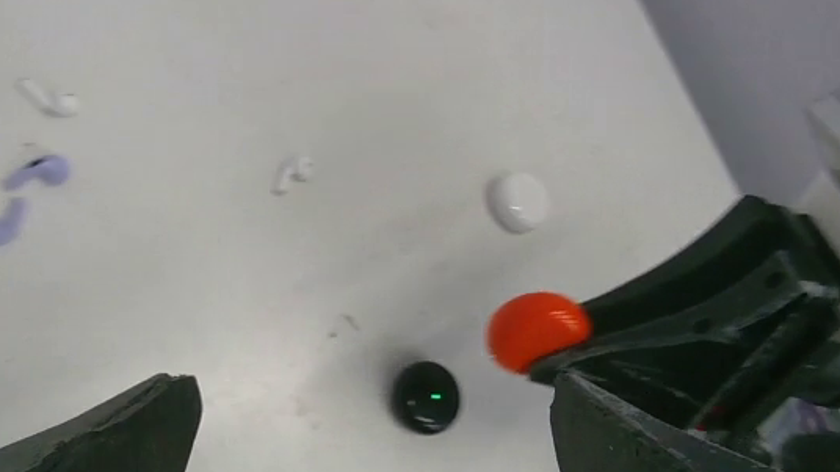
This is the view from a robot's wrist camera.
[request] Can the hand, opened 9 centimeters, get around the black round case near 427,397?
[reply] Yes
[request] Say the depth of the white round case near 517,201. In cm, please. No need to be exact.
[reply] About 49 centimeters.
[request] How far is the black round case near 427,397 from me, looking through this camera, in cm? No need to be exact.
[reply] 40 centimeters or so.
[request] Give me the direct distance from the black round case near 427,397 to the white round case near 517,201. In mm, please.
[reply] 189 millimeters or so.
